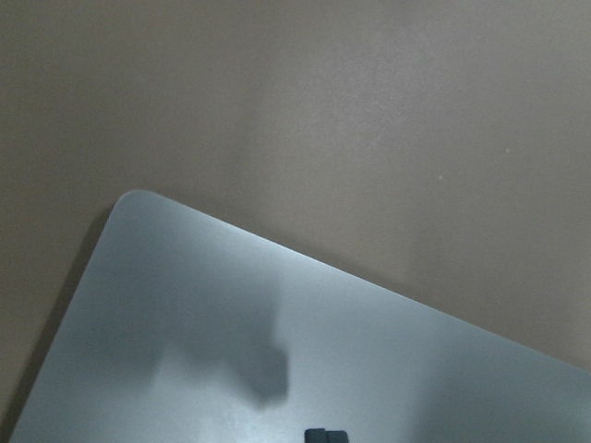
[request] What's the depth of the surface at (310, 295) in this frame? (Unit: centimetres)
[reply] 19.5 cm
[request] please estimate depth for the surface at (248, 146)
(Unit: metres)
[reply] 0.195 m
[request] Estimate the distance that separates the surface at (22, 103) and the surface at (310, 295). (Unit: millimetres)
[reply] 140 mm
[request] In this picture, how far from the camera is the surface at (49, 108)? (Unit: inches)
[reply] 6.6 in
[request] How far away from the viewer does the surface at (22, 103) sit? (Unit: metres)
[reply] 0.164 m
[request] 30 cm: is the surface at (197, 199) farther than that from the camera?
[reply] No
